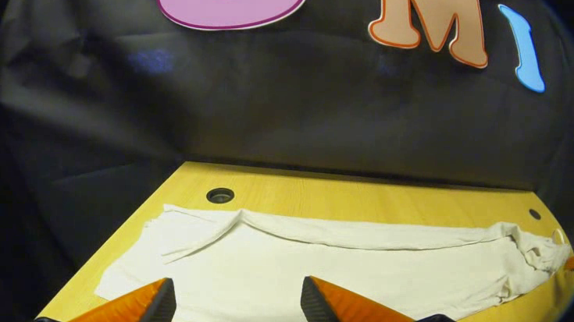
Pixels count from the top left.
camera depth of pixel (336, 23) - 35.0 centimetres
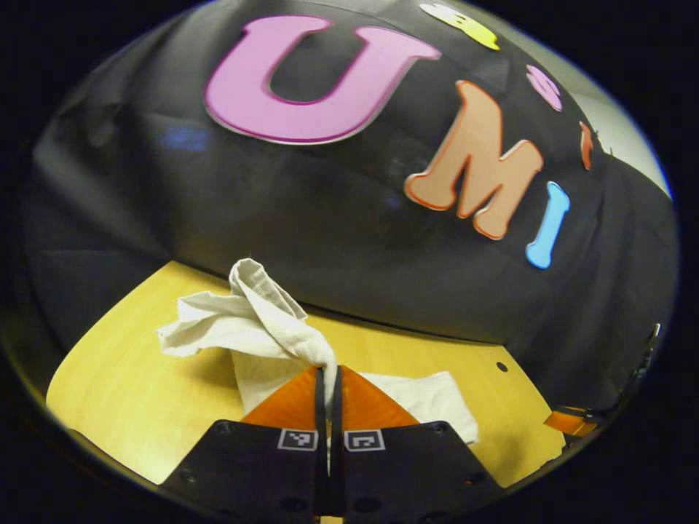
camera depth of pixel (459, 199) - 36.2 centimetres
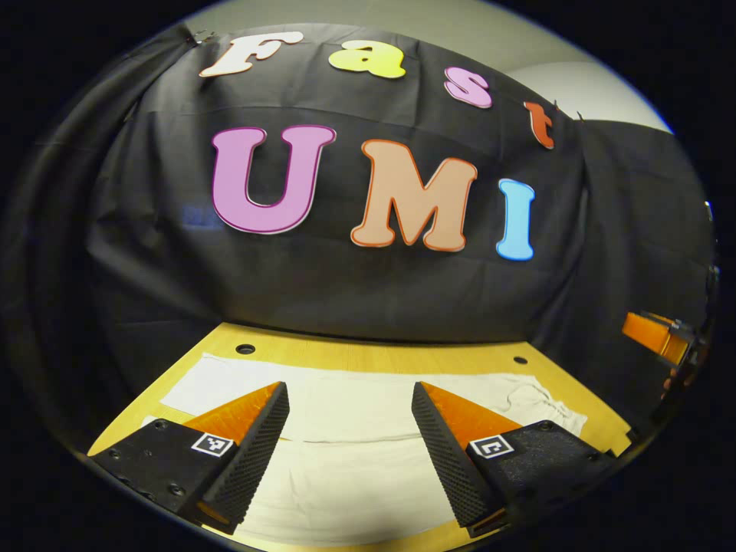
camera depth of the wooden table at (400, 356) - 65.4 centimetres
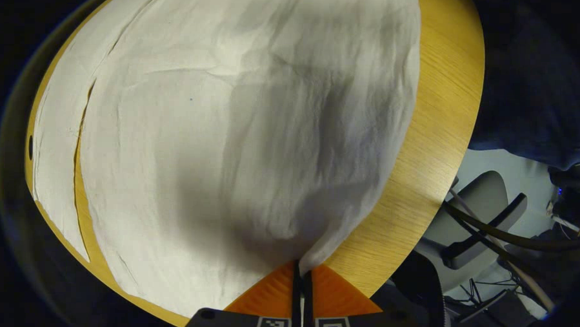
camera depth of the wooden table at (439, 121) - 10.9 centimetres
